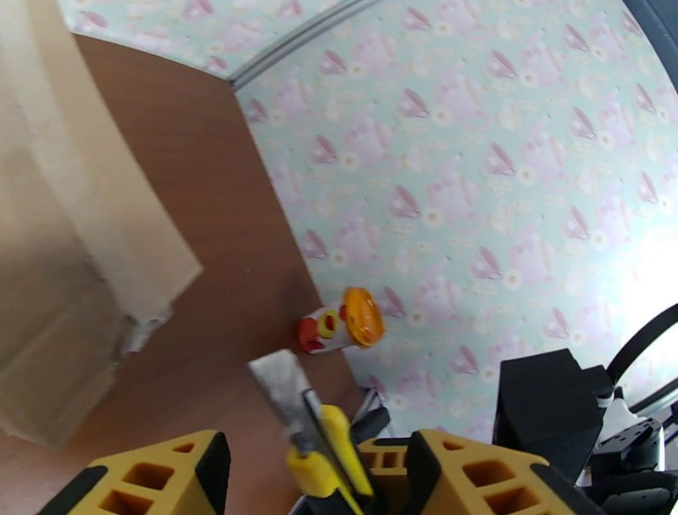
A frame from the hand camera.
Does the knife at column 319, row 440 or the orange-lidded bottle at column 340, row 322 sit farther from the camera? Looks like the orange-lidded bottle.
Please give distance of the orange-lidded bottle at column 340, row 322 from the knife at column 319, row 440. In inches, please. It comes to 15.4in.
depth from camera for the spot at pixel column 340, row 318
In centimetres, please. I'd estimate 50.6cm.
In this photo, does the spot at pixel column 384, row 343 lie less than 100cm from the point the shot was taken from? Yep
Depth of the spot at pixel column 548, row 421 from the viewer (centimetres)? Depth: 8.3cm.
